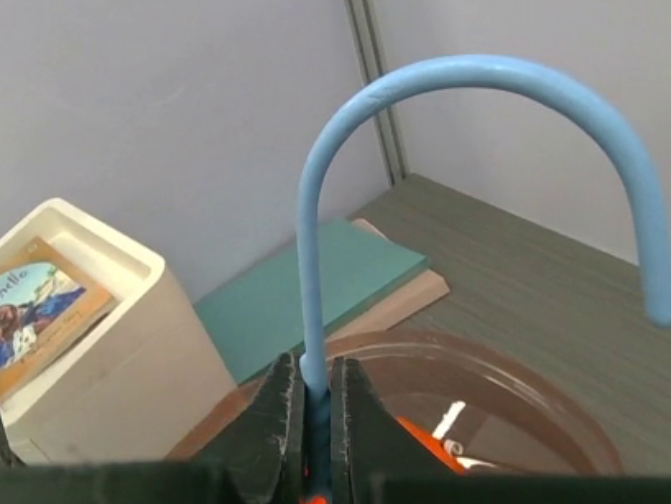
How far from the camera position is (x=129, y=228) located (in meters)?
0.88

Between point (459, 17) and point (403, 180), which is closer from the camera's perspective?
point (459, 17)

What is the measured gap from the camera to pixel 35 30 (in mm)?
723

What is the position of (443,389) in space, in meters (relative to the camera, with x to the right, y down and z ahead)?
(0.111, 0.141, 0.655)

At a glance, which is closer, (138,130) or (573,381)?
(573,381)

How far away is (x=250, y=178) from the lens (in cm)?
96.3

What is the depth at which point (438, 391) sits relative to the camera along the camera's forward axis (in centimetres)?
65.7

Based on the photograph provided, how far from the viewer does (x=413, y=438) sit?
9.2cm

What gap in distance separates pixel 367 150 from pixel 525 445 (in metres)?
0.61

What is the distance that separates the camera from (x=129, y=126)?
32.47 inches

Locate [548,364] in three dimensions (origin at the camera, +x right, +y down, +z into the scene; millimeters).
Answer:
(240, 128, 719)

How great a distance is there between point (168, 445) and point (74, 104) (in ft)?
1.39

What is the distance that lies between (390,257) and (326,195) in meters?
0.20

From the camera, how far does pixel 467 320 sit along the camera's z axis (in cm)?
80.6

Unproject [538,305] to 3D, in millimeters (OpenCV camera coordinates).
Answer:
(251, 67, 794)

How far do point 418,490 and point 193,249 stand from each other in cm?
93.6

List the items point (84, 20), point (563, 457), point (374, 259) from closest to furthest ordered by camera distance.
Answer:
point (563, 457) → point (84, 20) → point (374, 259)

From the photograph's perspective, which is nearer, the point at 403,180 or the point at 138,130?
the point at 138,130

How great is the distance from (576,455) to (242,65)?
64.4 cm

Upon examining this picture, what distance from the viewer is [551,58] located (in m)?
0.75

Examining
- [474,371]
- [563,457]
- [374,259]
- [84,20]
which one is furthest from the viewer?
[374,259]

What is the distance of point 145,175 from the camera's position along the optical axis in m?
0.86

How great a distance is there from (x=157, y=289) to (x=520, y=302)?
46.0cm
